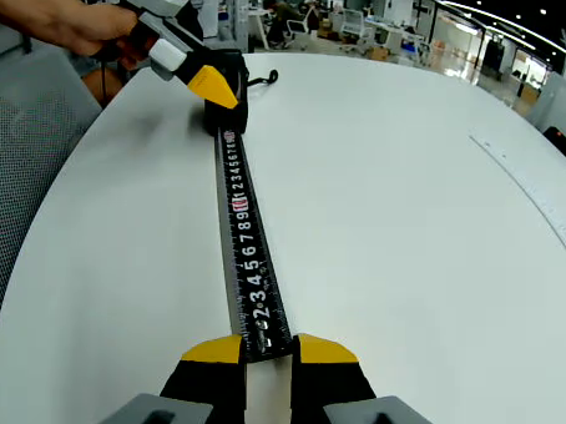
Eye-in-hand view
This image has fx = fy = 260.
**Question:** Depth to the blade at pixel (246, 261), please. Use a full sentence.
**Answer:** The depth of the blade at pixel (246, 261) is 15 centimeters.

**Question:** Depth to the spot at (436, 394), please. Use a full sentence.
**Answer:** The depth of the spot at (436, 394) is 10 centimeters.

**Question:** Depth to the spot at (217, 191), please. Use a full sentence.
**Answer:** The depth of the spot at (217, 191) is 20 centimeters.

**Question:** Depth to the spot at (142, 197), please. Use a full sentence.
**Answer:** The depth of the spot at (142, 197) is 20 centimeters.

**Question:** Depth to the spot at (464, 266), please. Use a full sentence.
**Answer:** The depth of the spot at (464, 266) is 17 centimeters.

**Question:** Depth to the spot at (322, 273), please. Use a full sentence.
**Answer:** The depth of the spot at (322, 273) is 16 centimeters.

